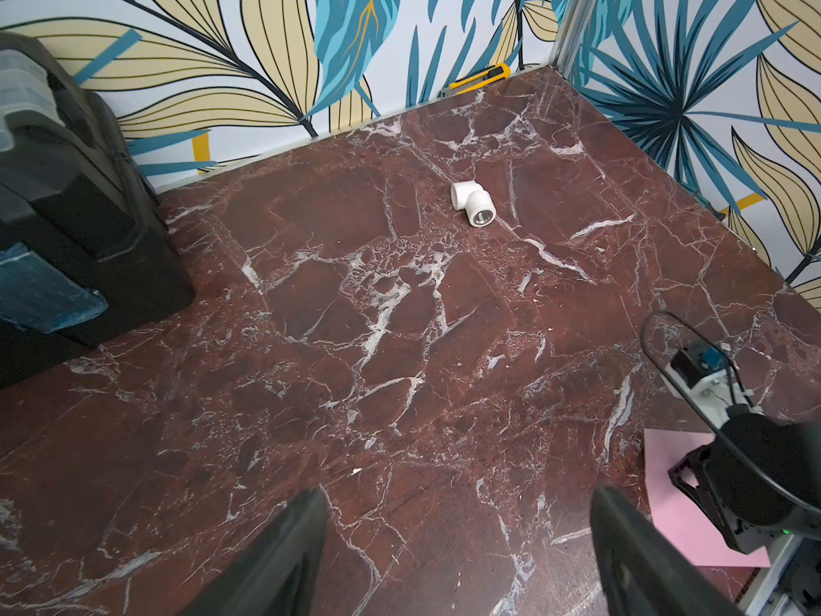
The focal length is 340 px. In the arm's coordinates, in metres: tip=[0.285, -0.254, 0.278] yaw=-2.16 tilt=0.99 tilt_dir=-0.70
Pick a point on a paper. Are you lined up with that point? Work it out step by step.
Paper: at (681, 522)
Spot straight below the gripper: (410, 510)
Offset right in the image ≈ 0.279 m
Offset up in the image ≈ -0.012 m
Image right, in the arm's axes = (cos(yaw), sin(yaw)) = (cos(-2.16), sin(-2.16)) = (-0.556, -0.831)
Image up, in the arm's axes = (-sin(yaw), cos(yaw)) = (0.831, -0.556)
Move = offset right × image right + offset up × image up = 0.279 × (-0.556, -0.831) + (-0.012) × (0.831, -0.556) = (-0.165, -0.225) m
Target = tip + move = (0.285, -0.254) + (-0.165, -0.225) = (0.120, -0.479) m
Distance to move = √((-0.165)² + (-0.225)²) = 0.279 m
Lined up (within 0.02 m)? 0.279 ≥ 0.02, so no
